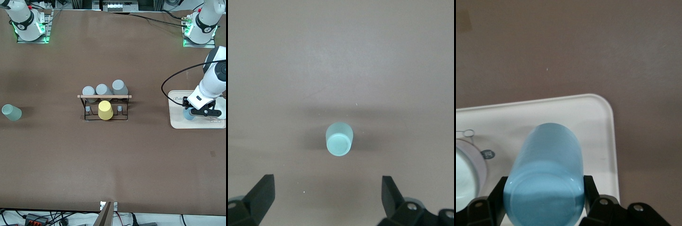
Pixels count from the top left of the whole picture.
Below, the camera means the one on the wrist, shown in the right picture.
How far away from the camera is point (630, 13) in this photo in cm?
26.2

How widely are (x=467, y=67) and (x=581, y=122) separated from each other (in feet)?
0.636

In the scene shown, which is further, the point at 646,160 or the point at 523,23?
the point at 646,160

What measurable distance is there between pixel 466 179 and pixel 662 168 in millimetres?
304

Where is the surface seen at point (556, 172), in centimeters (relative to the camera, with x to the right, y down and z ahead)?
(-0.9, 4.0, 12.1)

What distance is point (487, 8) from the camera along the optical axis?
0.260 m

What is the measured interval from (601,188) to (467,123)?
0.777 feet

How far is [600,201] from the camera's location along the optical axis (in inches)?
4.48

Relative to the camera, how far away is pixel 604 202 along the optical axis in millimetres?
112

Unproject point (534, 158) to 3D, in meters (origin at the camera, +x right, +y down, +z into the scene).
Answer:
(-0.024, 0.032, 0.129)

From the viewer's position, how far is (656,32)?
26.5cm

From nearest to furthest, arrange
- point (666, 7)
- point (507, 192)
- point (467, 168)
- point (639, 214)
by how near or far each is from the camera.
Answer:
point (639, 214)
point (507, 192)
point (467, 168)
point (666, 7)

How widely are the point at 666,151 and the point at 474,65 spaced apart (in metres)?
0.322

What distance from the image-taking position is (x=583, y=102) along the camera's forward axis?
275 mm

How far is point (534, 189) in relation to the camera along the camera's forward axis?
0.120 m

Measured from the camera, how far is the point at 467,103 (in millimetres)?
276

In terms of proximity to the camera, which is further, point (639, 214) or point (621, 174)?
point (621, 174)
